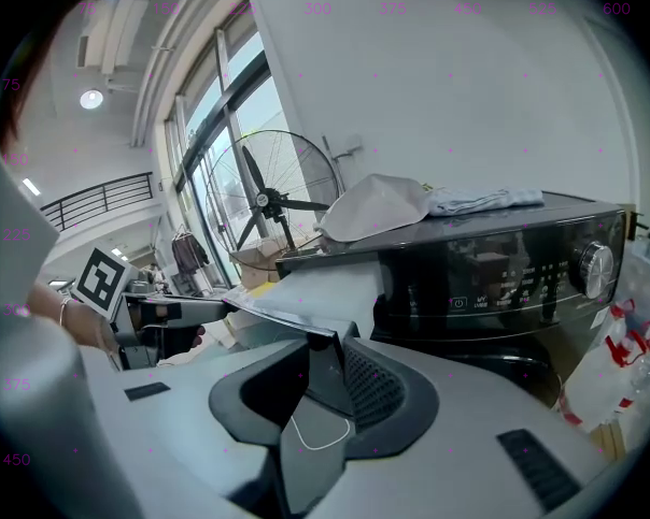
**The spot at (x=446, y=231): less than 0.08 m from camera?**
No.

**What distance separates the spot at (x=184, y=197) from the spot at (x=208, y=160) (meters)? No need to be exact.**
~1.5 m.

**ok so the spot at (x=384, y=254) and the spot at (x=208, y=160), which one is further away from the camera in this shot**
The spot at (x=208, y=160).

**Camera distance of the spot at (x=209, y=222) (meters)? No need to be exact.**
~2.2 m.

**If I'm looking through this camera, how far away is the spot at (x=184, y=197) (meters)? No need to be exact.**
~2.7 m.

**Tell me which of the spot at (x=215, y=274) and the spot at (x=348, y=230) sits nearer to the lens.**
The spot at (x=348, y=230).

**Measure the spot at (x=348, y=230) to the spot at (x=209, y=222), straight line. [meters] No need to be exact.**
~2.8 m.

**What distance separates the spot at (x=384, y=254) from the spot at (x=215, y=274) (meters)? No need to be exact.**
~3.8 m.

